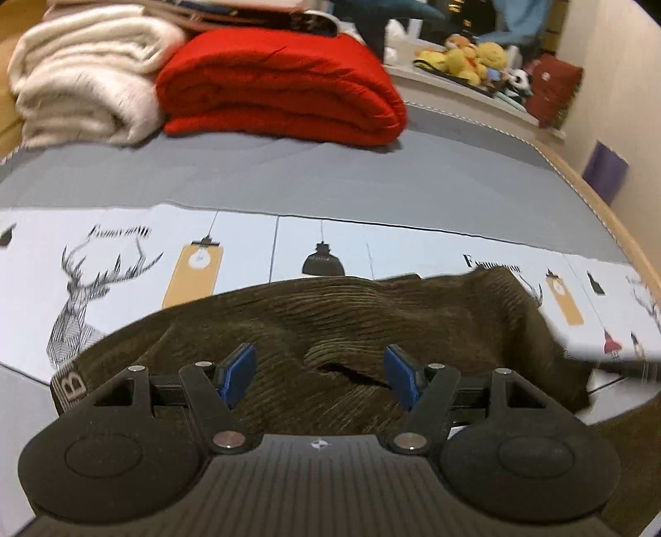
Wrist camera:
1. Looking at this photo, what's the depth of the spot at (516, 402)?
about 7.5 cm
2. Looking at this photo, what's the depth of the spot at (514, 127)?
about 109.9 cm
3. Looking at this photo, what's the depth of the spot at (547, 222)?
about 62.6 cm
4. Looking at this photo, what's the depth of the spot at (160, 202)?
about 46.4 cm
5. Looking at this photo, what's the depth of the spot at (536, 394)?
about 7.1 cm
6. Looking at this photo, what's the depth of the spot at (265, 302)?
about 30.7 cm
